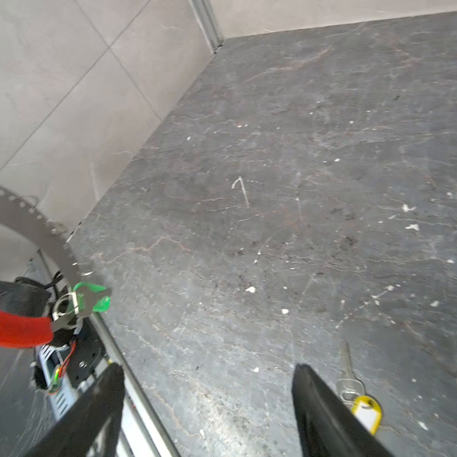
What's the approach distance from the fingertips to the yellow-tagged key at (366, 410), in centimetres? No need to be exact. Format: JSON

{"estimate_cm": 8}

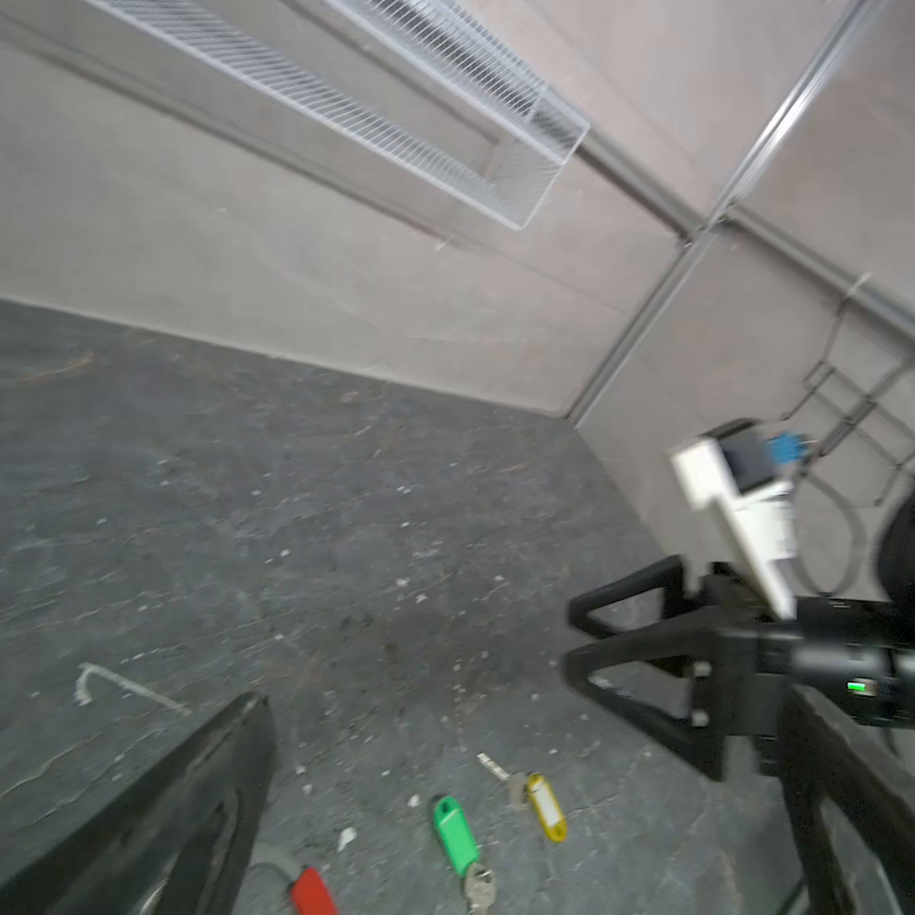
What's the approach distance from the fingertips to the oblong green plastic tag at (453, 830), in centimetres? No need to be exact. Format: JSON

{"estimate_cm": 15}

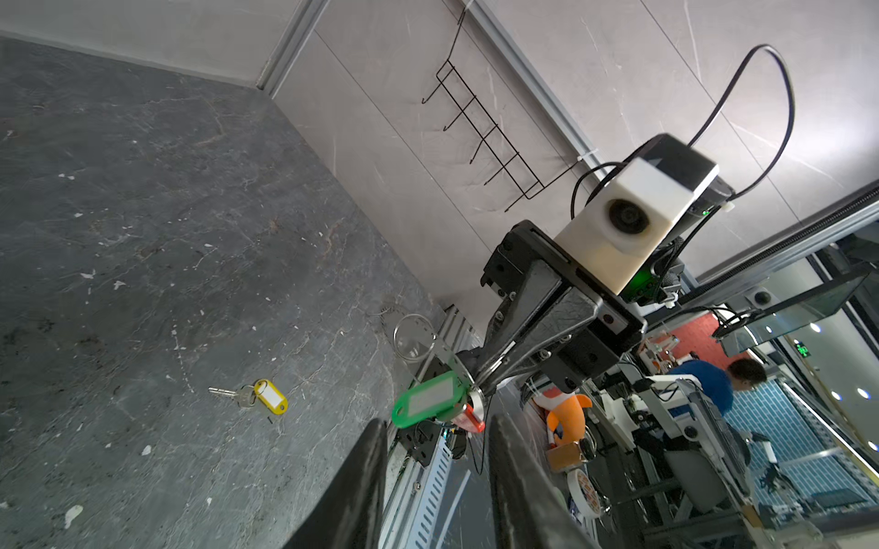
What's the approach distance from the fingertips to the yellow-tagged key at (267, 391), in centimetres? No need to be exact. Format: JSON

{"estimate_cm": 21}

